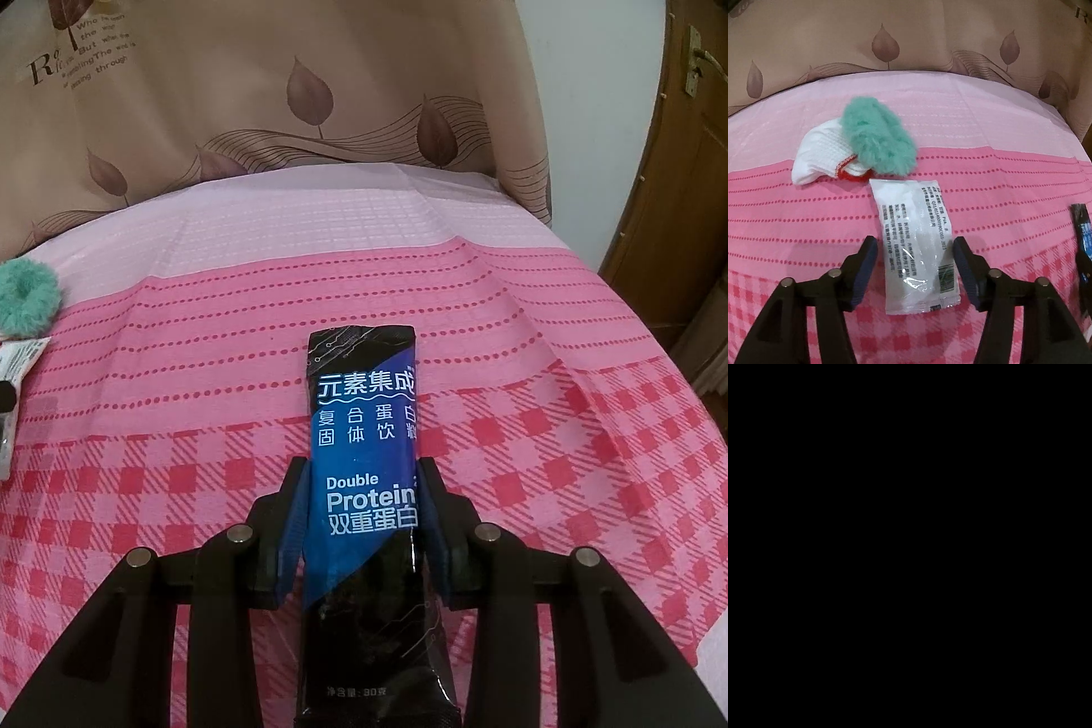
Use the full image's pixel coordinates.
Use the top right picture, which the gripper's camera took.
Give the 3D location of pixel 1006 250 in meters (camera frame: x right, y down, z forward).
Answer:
(0.087, 0.061, 0.128)

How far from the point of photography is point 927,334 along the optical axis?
8.9 centimetres

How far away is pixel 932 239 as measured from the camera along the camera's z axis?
0.11m

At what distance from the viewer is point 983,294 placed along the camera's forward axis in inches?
2.44

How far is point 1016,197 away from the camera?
16.0 centimetres

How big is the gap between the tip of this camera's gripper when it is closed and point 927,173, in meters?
0.07

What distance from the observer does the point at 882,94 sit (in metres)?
0.23

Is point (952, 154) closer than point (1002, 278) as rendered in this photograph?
No

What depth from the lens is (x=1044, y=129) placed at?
24.6cm

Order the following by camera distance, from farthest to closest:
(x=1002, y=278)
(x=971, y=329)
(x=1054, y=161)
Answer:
(x=1054, y=161) > (x=971, y=329) > (x=1002, y=278)

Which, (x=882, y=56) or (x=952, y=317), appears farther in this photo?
(x=882, y=56)

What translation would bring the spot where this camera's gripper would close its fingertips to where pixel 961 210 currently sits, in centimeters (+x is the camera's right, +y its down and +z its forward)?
(4.3, -1.7, 1.9)

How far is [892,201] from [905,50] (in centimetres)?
27.6

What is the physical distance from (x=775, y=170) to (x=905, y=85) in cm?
22.7

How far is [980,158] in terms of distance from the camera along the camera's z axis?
0.598 feet

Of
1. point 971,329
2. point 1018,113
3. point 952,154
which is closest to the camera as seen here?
point 971,329

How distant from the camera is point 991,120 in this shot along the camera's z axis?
229 millimetres

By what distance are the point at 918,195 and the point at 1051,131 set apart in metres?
0.33

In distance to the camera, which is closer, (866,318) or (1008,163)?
(866,318)

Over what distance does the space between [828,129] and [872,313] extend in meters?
0.17

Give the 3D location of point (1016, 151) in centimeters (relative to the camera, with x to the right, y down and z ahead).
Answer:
(14.5, -4.4, 20.0)

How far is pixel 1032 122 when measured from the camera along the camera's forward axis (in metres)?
0.25

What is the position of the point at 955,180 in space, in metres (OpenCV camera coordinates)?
(0.044, -0.002, 0.164)

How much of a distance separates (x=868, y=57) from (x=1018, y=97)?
319 mm

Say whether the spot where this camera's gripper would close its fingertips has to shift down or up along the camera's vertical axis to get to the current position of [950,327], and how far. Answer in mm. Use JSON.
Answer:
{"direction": "down", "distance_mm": 67}

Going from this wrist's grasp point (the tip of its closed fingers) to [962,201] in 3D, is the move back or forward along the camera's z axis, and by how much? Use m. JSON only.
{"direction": "forward", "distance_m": 0.024}

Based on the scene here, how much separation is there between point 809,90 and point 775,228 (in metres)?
0.26
